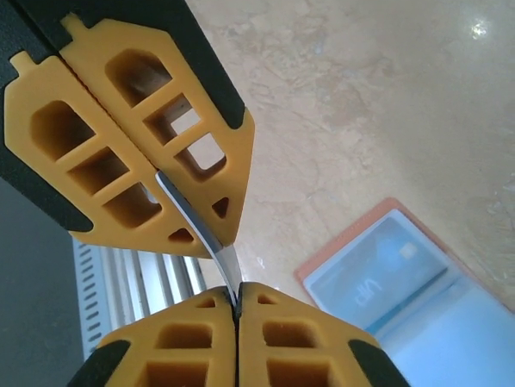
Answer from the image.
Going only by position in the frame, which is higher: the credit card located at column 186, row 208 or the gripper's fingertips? In the frame, the credit card located at column 186, row 208 appears higher than the gripper's fingertips.
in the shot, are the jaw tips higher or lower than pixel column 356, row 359 In the shot, the jaw tips appear higher than pixel column 356, row 359.
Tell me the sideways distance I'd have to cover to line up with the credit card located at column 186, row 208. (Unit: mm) It comes to 13 mm left.
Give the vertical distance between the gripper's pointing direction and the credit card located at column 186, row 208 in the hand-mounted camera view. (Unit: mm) It's 30 mm up.
